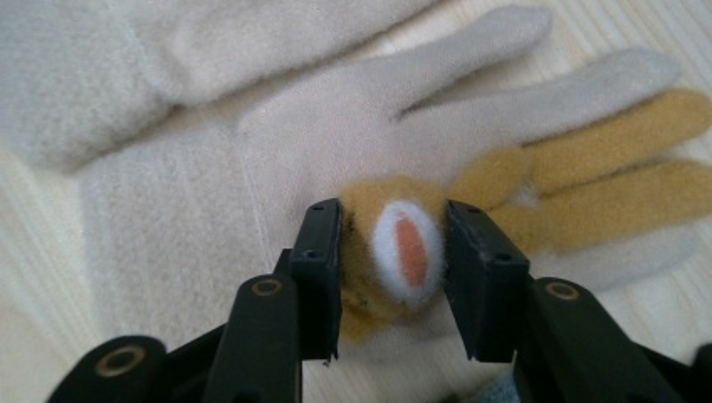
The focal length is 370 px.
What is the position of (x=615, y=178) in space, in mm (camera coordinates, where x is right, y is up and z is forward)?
(78, 7, 108)

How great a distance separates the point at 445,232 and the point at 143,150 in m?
0.107

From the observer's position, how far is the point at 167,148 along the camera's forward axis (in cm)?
12.7

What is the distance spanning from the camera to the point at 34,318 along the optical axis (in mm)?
119

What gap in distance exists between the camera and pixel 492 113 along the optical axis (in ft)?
0.357

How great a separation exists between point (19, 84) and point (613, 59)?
210 mm

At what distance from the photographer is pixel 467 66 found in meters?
0.130

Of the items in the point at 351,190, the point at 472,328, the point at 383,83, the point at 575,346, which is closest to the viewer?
the point at 575,346

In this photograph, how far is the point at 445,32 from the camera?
0.439 feet

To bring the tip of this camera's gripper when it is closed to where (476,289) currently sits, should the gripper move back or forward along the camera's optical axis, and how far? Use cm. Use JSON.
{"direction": "back", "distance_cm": 3.5}

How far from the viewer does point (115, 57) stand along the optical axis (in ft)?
0.431

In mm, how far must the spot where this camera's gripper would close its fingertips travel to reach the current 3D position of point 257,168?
49

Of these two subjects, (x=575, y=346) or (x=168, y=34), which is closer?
(x=575, y=346)

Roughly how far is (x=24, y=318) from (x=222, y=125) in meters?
0.091

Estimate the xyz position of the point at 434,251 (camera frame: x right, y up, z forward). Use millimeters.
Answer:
(20, -12, 90)

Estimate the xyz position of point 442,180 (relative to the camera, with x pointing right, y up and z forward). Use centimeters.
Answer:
(2.6, 0.6, 10.6)

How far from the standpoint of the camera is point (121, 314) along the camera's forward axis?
0.392 ft

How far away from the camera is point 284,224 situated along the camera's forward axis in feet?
0.395

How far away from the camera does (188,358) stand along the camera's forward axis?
0.206ft

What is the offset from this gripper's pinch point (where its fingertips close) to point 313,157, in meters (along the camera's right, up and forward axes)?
(-0.022, 0.022, 0.002)

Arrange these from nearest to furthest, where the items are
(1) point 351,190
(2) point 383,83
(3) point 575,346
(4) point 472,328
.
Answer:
1. (3) point 575,346
2. (4) point 472,328
3. (1) point 351,190
4. (2) point 383,83

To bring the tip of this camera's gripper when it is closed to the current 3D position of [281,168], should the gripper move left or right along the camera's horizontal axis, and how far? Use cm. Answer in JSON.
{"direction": "left", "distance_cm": 3.4}

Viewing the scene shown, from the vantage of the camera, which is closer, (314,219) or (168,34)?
(314,219)

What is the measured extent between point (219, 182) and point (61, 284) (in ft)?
0.203

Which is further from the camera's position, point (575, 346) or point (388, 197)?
point (388, 197)

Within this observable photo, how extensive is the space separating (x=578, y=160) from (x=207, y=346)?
10.9 cm

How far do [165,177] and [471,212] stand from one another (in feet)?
0.333
